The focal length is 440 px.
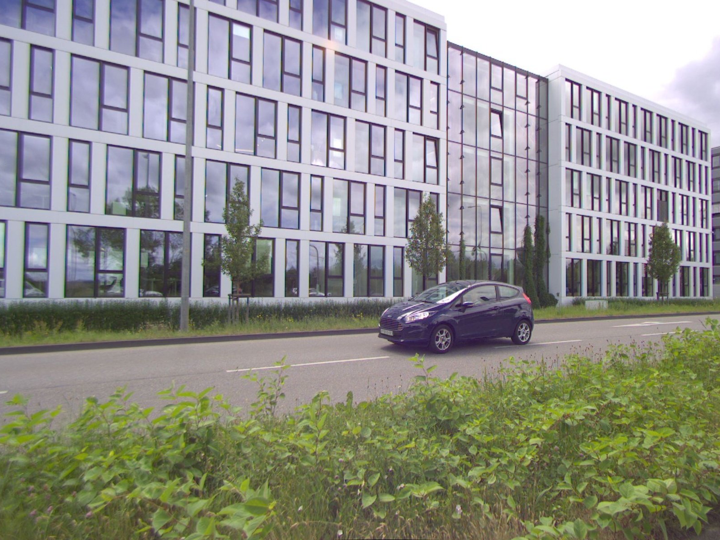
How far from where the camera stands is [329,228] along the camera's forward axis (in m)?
25.1

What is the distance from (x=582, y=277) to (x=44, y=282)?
35.4 metres

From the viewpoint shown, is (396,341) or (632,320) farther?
(632,320)

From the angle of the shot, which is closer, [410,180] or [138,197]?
[138,197]

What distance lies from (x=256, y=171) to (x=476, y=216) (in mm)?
20458

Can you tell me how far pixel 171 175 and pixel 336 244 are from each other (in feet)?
40.4

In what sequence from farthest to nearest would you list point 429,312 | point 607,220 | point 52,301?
point 607,220
point 52,301
point 429,312

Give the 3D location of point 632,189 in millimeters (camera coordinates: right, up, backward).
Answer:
(25313, 7227, -39588)

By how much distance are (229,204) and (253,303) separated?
563cm

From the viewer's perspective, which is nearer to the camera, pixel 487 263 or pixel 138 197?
pixel 138 197

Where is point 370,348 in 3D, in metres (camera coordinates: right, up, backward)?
(0.22, -1.54, -8.97)

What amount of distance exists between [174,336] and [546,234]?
32.1 m

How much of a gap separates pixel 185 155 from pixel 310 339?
5554mm

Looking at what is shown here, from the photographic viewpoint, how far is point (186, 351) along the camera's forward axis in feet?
28.8

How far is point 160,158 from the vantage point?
21237 millimetres

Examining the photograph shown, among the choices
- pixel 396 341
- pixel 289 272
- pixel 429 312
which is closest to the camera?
pixel 429 312

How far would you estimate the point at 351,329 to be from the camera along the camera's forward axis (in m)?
12.1

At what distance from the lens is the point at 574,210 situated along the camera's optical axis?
35.3 m

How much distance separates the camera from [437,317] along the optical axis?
30.0 ft

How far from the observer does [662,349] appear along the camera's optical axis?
5.97 m

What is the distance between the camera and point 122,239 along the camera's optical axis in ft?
67.6

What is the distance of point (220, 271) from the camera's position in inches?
880

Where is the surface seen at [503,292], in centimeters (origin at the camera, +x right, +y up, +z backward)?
(340, -52, -1028)
